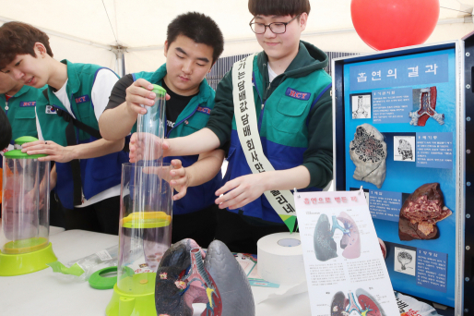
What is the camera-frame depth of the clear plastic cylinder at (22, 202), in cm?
110.1
